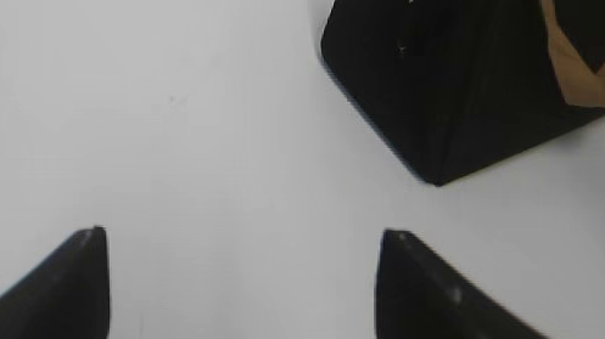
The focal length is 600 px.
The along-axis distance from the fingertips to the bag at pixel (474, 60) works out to 9.0 inches.
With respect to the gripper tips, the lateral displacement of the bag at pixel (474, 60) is 5.2 inches to the right.
